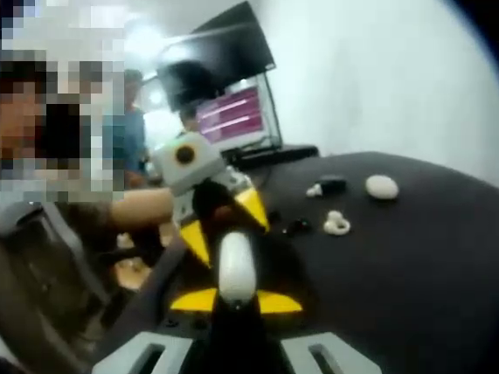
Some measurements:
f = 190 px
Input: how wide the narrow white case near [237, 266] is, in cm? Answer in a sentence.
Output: The span of the narrow white case near [237, 266] from edge to edge is 2.0 cm.
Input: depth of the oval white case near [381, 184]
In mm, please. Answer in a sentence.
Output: From the lens, the oval white case near [381, 184] is about 207 mm away.
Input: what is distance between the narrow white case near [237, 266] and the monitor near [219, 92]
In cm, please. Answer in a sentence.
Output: The direct distance between the narrow white case near [237, 266] and the monitor near [219, 92] works out to 90.1 cm.
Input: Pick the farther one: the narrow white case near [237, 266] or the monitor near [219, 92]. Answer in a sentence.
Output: Comparing the monitor near [219, 92] and the narrow white case near [237, 266], the more distant object is the monitor.
